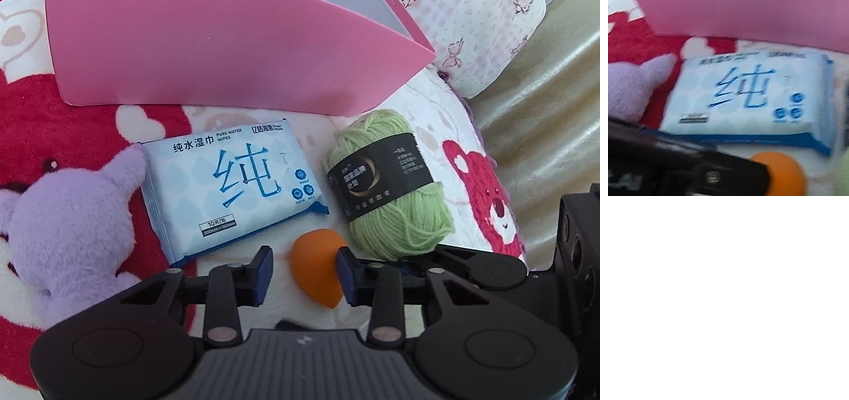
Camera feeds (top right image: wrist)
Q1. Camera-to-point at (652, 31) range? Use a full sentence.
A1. The point at (652, 31) sits 295 mm from the camera.

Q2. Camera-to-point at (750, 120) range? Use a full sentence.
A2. The point at (750, 120) sits 171 mm from the camera.

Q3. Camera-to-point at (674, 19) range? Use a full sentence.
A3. The point at (674, 19) sits 257 mm from the camera.

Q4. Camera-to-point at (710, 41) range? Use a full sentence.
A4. The point at (710, 41) sits 261 mm from the camera.

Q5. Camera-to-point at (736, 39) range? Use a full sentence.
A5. The point at (736, 39) sits 255 mm from the camera.

